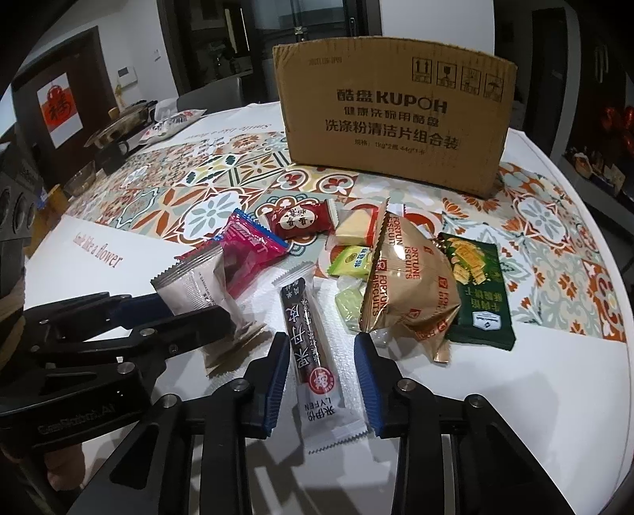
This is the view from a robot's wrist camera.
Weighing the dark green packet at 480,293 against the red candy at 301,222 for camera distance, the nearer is the dark green packet.
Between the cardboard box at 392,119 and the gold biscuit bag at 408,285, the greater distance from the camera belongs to the cardboard box.
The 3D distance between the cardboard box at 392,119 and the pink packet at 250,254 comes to 6.9 in.
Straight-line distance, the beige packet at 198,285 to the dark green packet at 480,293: 6.8 in.
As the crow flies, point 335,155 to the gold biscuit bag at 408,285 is 7.8 in.
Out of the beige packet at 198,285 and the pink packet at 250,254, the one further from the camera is the pink packet.
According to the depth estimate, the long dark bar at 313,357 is 4.6 in from the camera.
